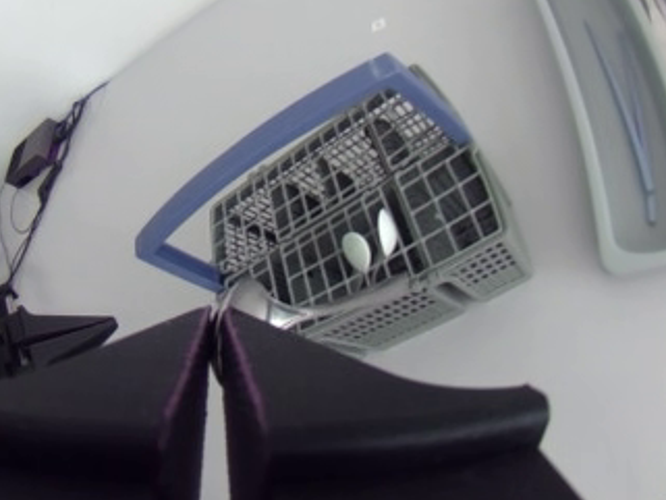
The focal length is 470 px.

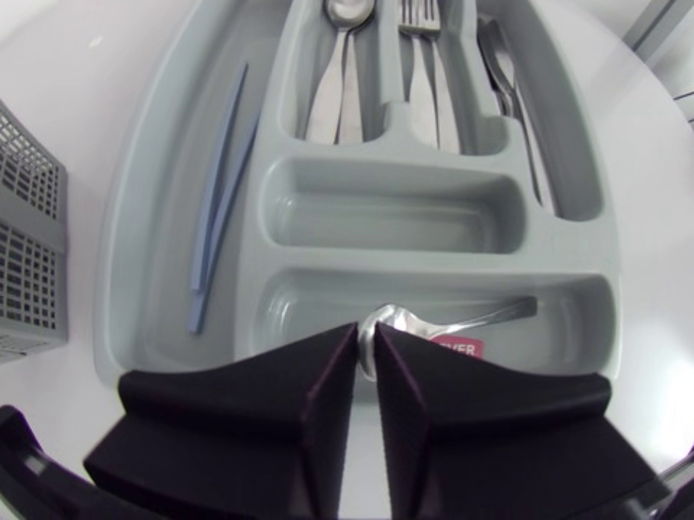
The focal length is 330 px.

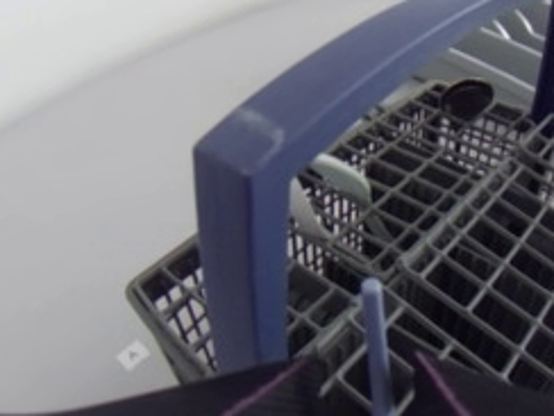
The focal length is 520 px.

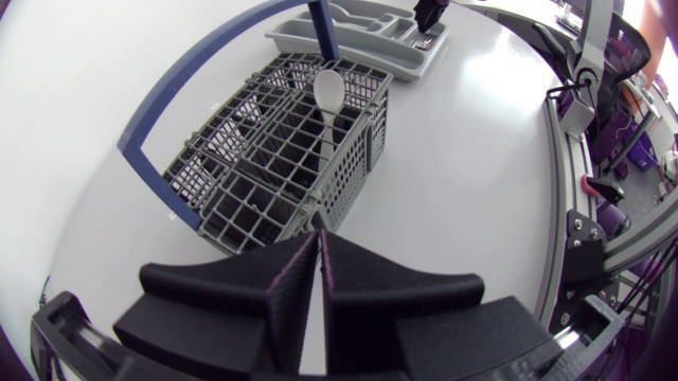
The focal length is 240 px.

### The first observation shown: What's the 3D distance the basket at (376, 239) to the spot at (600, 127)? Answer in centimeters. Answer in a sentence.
I'd say 22.3 cm.

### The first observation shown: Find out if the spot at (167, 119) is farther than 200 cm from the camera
no

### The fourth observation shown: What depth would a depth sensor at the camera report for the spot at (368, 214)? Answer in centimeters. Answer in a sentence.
The spot at (368, 214) sits about 27.6 cm away.

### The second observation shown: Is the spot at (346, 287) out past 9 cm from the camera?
yes

